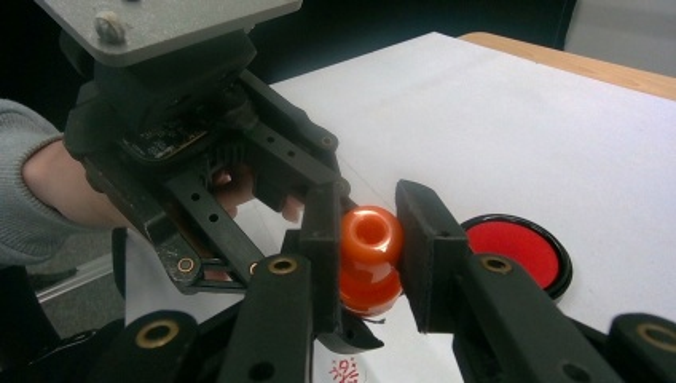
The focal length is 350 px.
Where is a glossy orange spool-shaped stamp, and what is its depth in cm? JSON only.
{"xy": [372, 243], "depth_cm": 9.0}
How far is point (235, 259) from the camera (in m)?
0.129
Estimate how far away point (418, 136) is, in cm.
34.1
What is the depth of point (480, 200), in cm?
26.3
